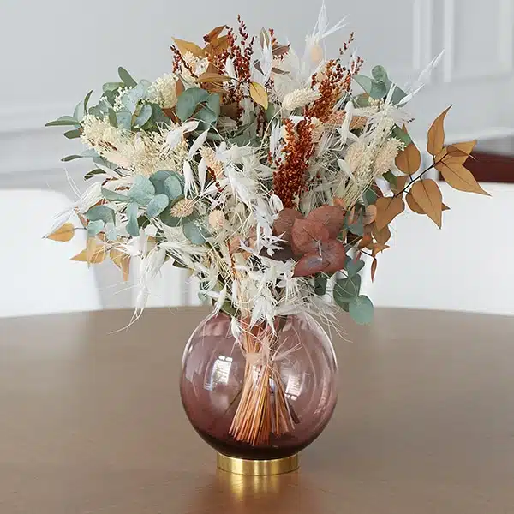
Tip to tip, the white dried flower at pixel (387, 156) measures about 0.05 m.
In real life, the reddish brown leaf at pixel (437, 134) is about 0.07 m long.
Judging from the image, the brass base ring is about 0.11 m long.
